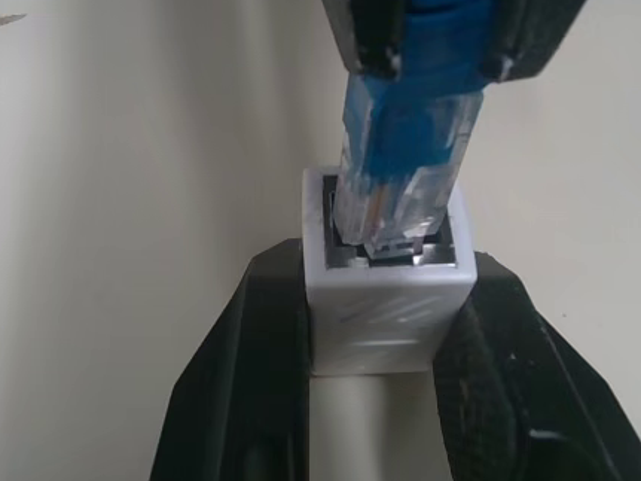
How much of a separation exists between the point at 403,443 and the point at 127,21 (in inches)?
4.04

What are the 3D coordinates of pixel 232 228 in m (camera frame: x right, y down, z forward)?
(-0.016, -0.002, 0.105)

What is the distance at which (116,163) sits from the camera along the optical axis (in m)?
0.111

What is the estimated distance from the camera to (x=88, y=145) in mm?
112

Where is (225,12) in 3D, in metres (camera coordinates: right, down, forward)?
(-0.021, -0.051, 0.129)

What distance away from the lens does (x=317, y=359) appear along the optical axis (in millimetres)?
90

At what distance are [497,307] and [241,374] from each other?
0.032 metres

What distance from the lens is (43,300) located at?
10.0cm

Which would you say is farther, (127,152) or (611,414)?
(127,152)

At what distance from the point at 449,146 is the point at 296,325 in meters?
0.027

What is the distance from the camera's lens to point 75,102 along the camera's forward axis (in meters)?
0.116

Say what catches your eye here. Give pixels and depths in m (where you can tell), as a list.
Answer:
- blue cable (415, 167)
- white coupler (385, 309): 0.077 m

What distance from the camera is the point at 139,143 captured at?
113mm

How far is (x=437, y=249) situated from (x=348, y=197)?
1.4 cm

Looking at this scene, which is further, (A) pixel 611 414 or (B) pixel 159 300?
(B) pixel 159 300

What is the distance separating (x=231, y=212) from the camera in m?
0.107

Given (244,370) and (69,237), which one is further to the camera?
(69,237)

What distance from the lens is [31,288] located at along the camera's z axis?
10.1 centimetres
